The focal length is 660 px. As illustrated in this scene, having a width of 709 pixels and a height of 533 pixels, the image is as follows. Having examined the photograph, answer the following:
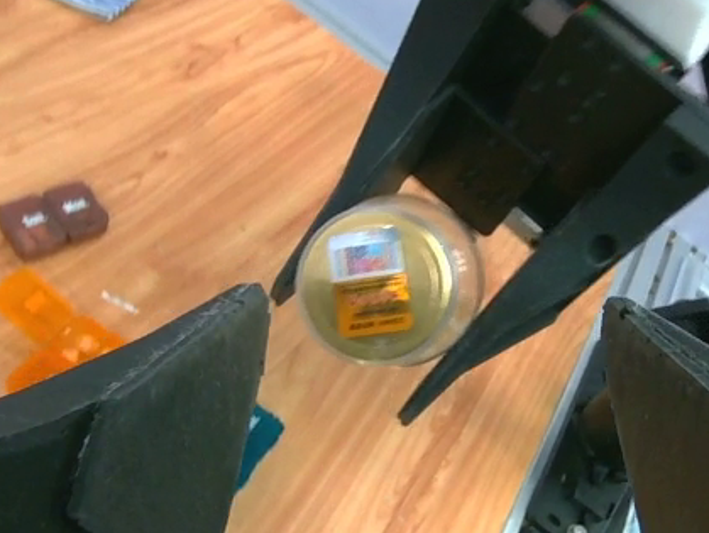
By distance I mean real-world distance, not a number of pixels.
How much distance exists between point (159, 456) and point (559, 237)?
0.132 m

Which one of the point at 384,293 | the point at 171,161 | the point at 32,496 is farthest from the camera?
the point at 171,161

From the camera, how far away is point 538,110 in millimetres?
201

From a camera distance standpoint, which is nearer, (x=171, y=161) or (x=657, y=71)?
(x=657, y=71)

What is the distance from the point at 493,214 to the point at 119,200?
337 millimetres

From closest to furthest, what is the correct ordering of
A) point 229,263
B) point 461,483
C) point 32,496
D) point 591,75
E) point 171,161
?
point 32,496 < point 591,75 < point 461,483 < point 229,263 < point 171,161

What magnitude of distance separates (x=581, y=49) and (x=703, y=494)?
5.27 inches

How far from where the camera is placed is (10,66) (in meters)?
0.526

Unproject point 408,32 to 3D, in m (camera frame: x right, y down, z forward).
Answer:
(0.016, -0.070, 0.193)

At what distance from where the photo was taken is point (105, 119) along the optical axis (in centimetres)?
53.0

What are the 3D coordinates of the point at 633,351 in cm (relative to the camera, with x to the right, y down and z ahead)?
(5.1, 1.5, 11.6)

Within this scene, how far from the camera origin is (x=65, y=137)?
508 millimetres

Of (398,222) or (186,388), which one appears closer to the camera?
(186,388)

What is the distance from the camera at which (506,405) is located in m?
0.510

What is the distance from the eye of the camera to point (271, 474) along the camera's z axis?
0.423 meters

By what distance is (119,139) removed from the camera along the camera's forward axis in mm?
524

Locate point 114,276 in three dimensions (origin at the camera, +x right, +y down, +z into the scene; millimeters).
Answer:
(-159, 6, 460)

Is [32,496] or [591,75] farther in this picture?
[591,75]

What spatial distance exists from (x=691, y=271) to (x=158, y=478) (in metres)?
0.714

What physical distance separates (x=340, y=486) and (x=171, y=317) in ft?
0.513

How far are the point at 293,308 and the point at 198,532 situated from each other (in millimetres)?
379

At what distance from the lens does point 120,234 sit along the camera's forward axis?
479 mm

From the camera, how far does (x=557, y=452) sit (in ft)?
1.618
